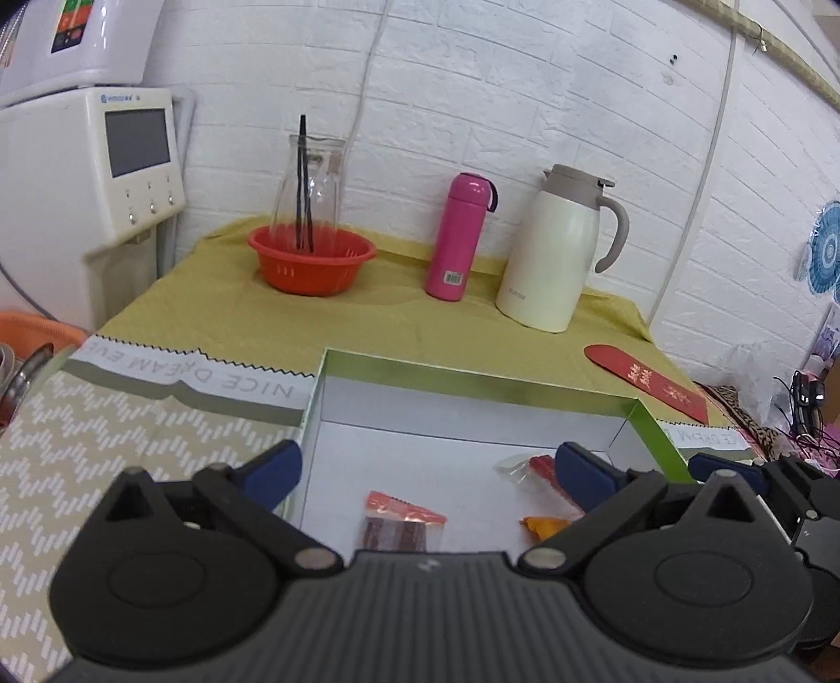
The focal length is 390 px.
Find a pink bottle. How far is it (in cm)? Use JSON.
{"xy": [471, 193], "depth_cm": 54.2}
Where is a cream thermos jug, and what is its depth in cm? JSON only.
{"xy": [552, 252], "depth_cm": 55.6}
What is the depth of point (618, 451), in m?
0.335
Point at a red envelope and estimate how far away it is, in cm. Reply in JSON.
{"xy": [608, 356], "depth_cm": 57.3}
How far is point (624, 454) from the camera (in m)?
0.326
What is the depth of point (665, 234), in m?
0.666
